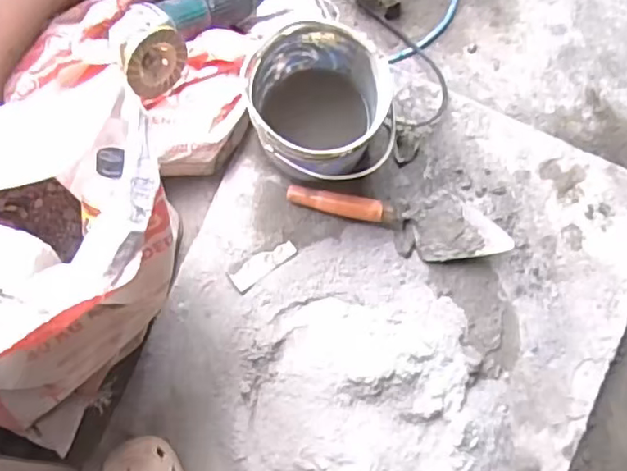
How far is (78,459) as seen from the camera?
885 millimetres

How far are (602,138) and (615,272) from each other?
0.214 m

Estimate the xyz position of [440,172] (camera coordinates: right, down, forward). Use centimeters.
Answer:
(19.4, -9.6, 91.4)

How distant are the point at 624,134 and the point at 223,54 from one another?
63.7 cm

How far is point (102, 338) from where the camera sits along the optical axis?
66.1cm

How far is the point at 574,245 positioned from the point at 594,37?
345 millimetres

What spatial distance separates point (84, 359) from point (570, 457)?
70.0cm

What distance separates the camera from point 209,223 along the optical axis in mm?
900

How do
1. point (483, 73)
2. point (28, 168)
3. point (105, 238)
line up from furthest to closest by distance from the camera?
point (483, 73)
point (28, 168)
point (105, 238)

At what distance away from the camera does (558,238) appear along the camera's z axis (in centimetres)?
91.2

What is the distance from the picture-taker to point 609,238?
918 mm

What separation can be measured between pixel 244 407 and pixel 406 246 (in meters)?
0.329

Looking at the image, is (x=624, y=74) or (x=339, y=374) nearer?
(x=339, y=374)

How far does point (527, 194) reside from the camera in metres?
0.915

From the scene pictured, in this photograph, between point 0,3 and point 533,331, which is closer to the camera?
point 0,3

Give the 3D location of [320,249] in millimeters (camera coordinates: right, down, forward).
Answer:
(11, 20, 875)

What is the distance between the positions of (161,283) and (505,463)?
56.7 cm

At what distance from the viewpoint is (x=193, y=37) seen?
84.6 centimetres

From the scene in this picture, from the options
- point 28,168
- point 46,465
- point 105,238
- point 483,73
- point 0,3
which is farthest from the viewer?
point 483,73

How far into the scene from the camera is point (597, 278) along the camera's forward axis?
0.913 meters

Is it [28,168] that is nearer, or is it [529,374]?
[28,168]

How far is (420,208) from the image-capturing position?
2.936ft

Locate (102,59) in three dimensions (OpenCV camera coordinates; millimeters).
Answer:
(-280, -232, 791)
